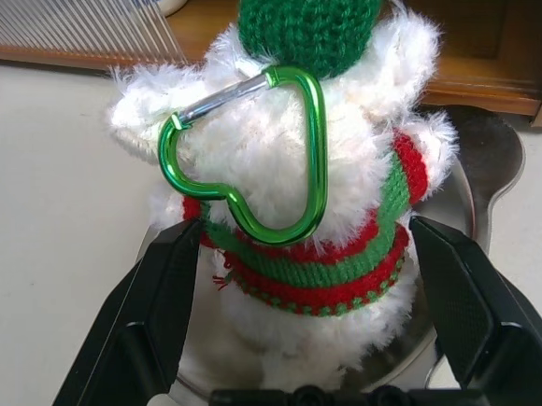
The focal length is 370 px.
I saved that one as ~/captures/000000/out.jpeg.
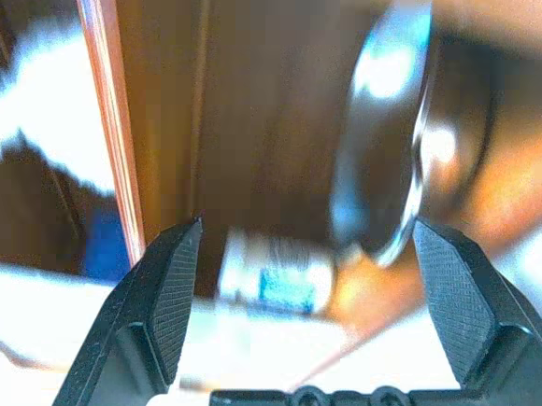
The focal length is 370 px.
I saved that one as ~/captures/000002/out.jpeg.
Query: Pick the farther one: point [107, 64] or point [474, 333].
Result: point [107, 64]
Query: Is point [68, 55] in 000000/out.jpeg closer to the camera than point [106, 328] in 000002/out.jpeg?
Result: No.
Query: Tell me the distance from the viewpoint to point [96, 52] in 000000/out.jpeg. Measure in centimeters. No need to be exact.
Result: 29
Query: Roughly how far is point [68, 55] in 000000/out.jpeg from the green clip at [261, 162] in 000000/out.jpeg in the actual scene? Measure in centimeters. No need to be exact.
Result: 29
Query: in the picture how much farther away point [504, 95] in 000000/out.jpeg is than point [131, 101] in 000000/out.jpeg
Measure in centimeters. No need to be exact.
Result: 7
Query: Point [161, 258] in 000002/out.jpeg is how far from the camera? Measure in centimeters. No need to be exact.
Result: 8
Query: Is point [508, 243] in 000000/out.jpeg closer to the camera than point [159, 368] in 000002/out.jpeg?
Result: No.
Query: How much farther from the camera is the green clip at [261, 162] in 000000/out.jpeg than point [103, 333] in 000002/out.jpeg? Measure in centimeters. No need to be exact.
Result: 2
